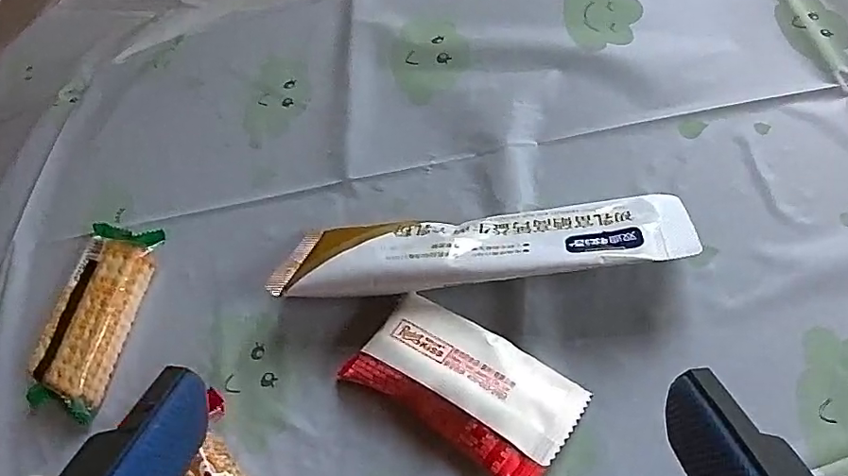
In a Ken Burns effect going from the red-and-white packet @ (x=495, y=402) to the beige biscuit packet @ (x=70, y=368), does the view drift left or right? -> left
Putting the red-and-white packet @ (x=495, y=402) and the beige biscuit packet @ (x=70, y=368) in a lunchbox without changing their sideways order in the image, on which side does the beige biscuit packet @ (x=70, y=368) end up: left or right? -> left
